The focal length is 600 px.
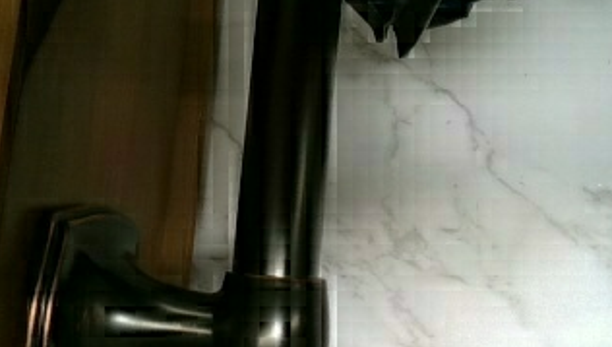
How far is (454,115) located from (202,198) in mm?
98

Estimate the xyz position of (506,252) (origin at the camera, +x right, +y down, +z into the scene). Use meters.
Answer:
(0.070, 0.028, 0.215)

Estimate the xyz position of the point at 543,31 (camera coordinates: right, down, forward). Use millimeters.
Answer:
(86, -52, 221)

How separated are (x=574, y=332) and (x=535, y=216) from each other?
40mm

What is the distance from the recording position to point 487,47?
22.2cm

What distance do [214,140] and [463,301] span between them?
10.7 centimetres

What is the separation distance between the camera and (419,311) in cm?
21.6

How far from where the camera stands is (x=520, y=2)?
22.3 centimetres

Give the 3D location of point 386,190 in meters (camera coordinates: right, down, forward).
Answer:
(0.029, 0.006, 0.222)

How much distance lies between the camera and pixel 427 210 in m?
0.219

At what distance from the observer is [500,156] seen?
8.60 inches

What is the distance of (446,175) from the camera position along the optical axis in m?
0.220

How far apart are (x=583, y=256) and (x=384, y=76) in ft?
0.306

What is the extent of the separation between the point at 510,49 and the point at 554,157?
0.042m

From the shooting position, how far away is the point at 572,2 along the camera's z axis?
0.220 meters

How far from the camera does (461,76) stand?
222 millimetres

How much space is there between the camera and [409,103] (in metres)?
0.223

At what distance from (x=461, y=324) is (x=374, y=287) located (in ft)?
0.105
